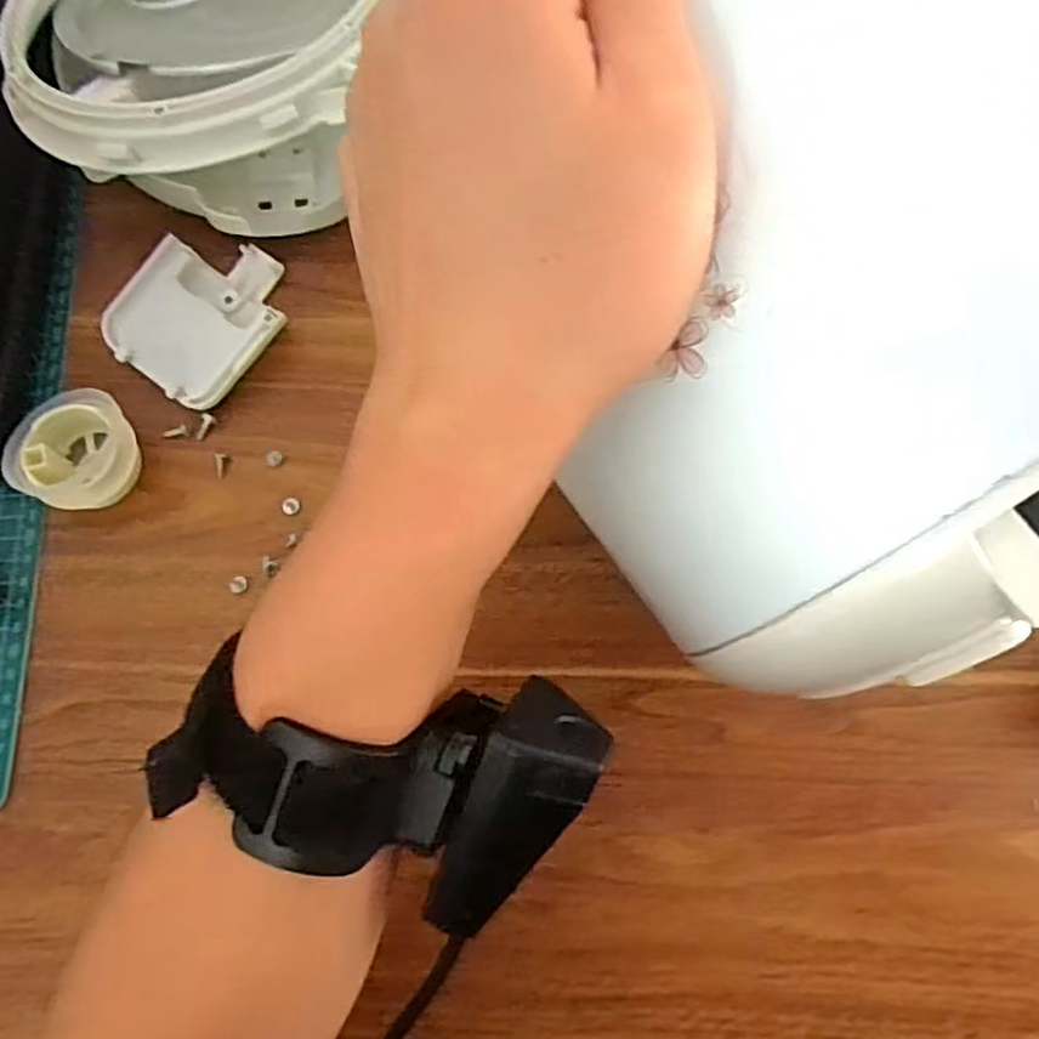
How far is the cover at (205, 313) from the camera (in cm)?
37.3
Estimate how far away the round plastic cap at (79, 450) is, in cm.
34.6
